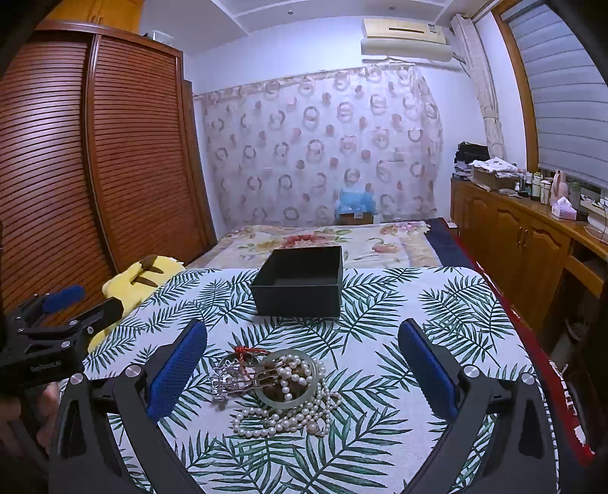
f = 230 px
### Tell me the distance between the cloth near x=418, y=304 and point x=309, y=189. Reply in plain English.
The distance is about 1.99 metres.

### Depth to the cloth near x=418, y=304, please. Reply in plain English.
The camera is 0.32 metres from the cloth near x=418, y=304.

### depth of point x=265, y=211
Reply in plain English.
About 2.33 metres from the camera.

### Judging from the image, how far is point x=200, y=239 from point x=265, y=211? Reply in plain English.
1.00 metres

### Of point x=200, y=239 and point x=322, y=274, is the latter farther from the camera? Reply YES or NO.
NO

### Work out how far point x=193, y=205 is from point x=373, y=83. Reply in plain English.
Just about 1.85 metres.

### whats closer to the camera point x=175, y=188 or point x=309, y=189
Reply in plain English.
Point x=175, y=188 is nearer.

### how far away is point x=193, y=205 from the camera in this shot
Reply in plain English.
That's 1.35 metres.

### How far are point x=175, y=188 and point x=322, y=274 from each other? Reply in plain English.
The distance is about 1.14 metres.

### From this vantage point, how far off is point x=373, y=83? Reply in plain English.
1.63 metres or so.

